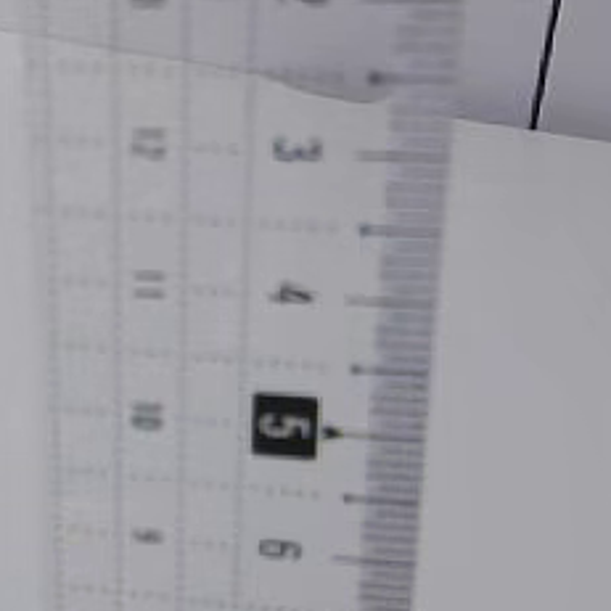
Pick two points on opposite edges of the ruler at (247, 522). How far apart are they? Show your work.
Actual size: about 3.0 cm
Edges: (51, 522), (416, 522)
Size in pixels = 416 - 51 = 365 px
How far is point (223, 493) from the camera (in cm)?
10.4
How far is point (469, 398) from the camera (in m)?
0.469
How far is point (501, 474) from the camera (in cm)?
42.6
